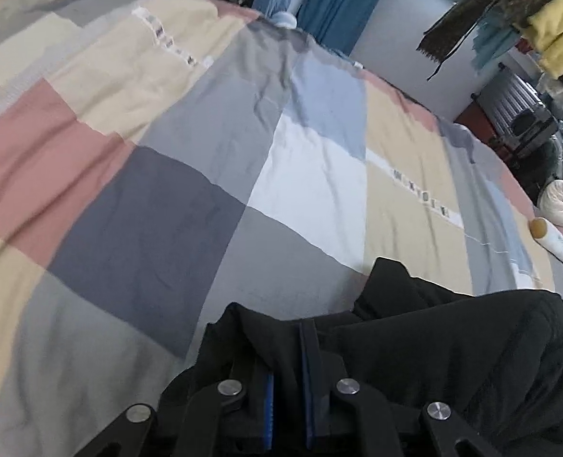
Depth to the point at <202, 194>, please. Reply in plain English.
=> Close to 290mm.
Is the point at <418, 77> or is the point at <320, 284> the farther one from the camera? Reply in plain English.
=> The point at <418, 77> is further away.
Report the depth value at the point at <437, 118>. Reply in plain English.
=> 616mm or so.
